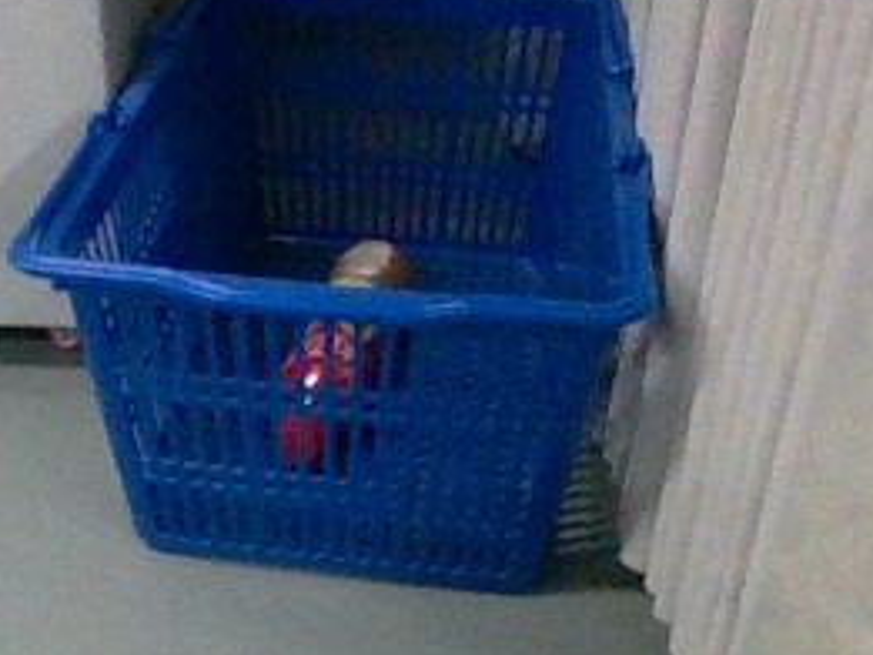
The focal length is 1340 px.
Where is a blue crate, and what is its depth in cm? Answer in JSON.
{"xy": [152, 232], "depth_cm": 82.3}
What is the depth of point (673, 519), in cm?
70.1
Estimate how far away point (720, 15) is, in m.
0.605
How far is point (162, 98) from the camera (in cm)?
83.8
